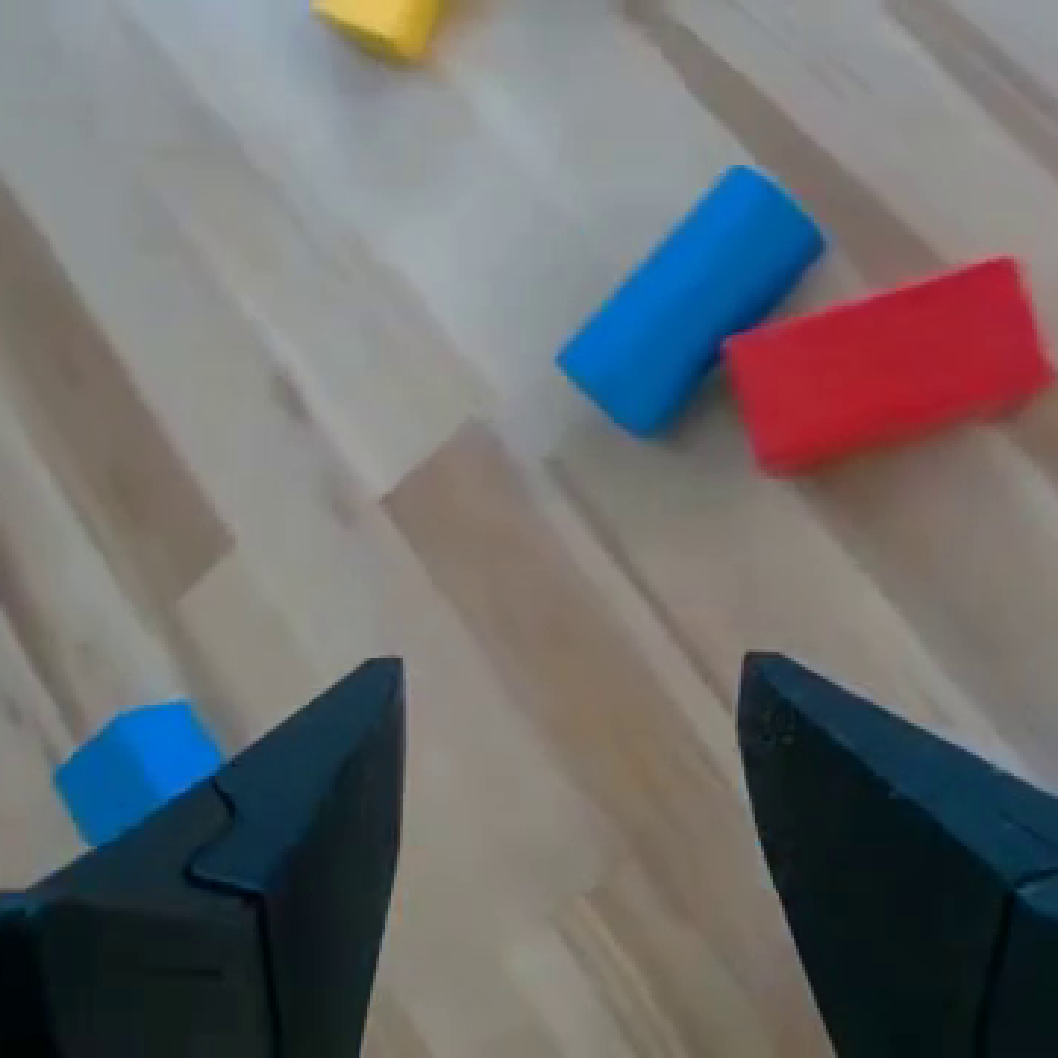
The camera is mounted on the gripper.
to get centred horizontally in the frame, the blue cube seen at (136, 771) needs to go right.
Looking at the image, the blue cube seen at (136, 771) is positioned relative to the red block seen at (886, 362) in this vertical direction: down.
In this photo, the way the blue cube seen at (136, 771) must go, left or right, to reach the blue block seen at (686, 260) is right.
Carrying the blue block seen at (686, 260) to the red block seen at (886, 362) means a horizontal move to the right in the frame.
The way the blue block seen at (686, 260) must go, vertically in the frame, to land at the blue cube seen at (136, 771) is down.
